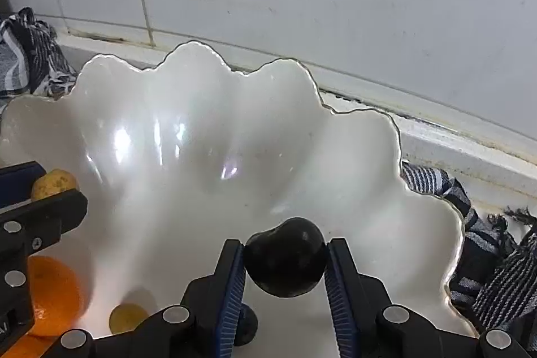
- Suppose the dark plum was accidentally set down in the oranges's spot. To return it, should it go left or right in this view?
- Right.
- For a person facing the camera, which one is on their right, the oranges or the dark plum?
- The oranges.
